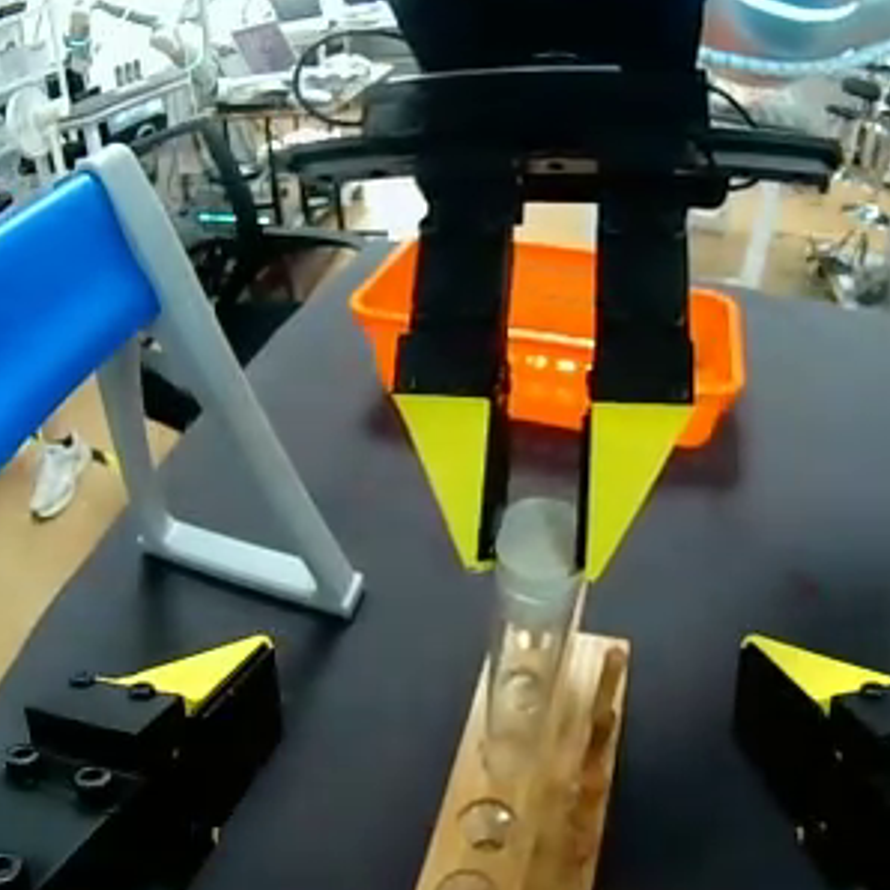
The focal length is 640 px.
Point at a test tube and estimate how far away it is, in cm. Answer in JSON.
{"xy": [536, 616], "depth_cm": 13.7}
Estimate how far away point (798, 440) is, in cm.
48.0
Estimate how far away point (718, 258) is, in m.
2.558
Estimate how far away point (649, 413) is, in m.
0.120
